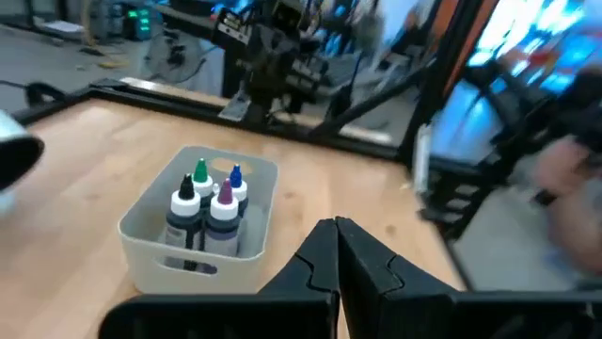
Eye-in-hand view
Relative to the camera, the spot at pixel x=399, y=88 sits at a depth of 66.8 cm.
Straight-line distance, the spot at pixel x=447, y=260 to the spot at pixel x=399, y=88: 37.7 cm.
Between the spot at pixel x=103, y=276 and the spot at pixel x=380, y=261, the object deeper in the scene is the spot at pixel x=103, y=276.
